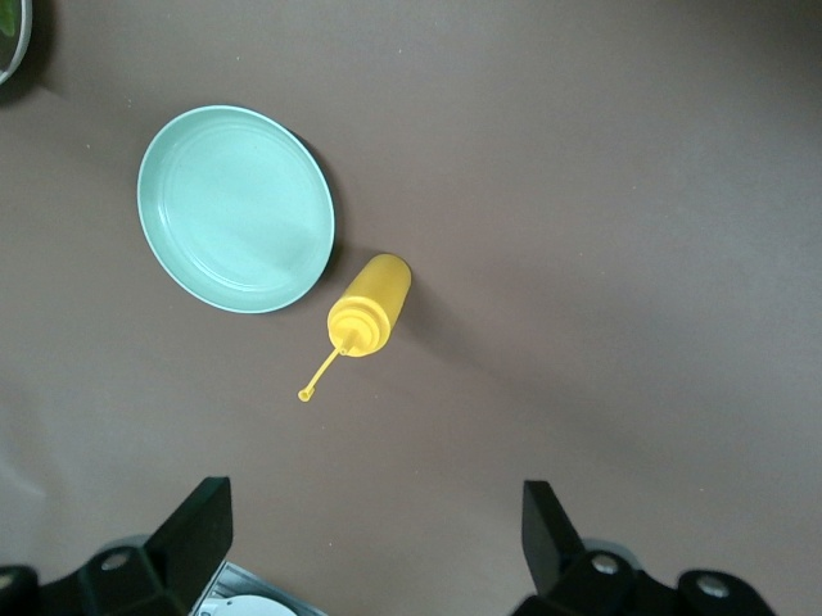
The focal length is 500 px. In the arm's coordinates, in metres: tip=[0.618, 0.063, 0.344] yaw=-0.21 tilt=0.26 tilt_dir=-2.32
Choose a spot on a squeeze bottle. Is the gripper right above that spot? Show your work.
Squeeze bottle: pixel (364, 315)
Going straight down, the gripper lands at: (446, 255)
Gap right in the picture ≈ -0.051 m
Gap up in the picture ≈ -0.013 m
Picture right, in the arm's axes = (cos(yaw), sin(yaw)) = (cos(-0.21), sin(-0.21)) = (0.978, -0.208)
Picture up, in the arm's axes = (-sin(yaw), cos(yaw)) = (0.208, 0.978)
Move = gap right × picture right + gap up × picture up = -0.051 × (0.978, -0.208) + (-0.013) × (0.208, 0.978) = (-0.053, -0.002) m
Target = tip + move = (0.618, 0.063) + (-0.053, -0.002) = (0.565, 0.061) m
Length of the move = √((-0.053)² + (-0.002)²) = 0.053 m
Lined up (within 0.02 m)? 0.053 ≥ 0.02, so no
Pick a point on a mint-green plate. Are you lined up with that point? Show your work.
Mint-green plate: pixel (235, 205)
Going straight down, the gripper lands at: (446, 255)
Gap right in the picture ≈ -0.210 m
Gap up in the picture ≈ 0.046 m
Picture right, in the arm's axes = (cos(yaw), sin(yaw)) = (cos(-0.21), sin(-0.21)) = (0.978, -0.208)
Picture up, in the arm's axes = (-sin(yaw), cos(yaw)) = (0.208, 0.978)
Move = gap right × picture right + gap up × picture up = -0.210 × (0.978, -0.208) + 0.046 × (0.208, 0.978) = (-0.196, 0.089) m
Target = tip + move = (0.618, 0.063) + (-0.196, 0.089) = (0.422, 0.152) m
Length of the move = √((-0.196)² + 0.089²) = 0.215 m
Lined up (within 0.02 m)? 0.215 ≥ 0.02, so no
